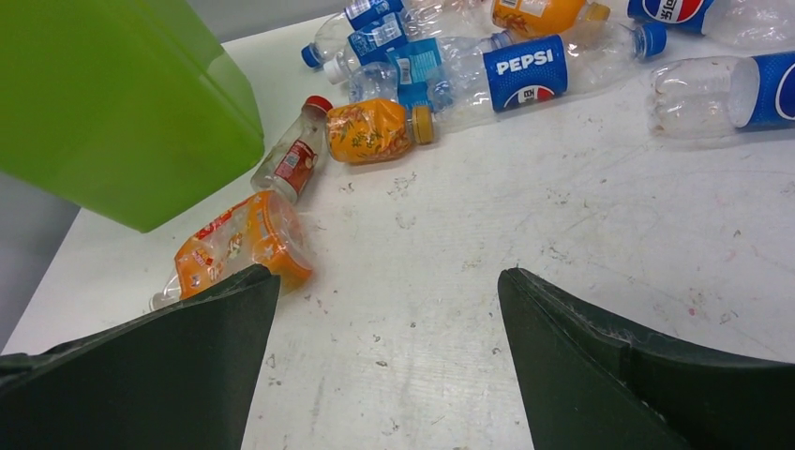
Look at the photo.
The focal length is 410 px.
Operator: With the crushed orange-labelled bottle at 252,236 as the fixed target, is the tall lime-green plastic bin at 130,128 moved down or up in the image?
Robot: down
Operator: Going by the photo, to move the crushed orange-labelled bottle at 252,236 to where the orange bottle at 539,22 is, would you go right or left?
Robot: right
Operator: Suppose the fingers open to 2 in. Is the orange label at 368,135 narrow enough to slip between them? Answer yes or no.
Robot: no
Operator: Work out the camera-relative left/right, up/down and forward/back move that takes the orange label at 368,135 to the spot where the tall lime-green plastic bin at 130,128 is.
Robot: 10.5 in to the left, 0.4 in up and 0.2 in forward
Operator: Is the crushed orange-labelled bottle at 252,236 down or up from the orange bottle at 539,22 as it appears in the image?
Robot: down
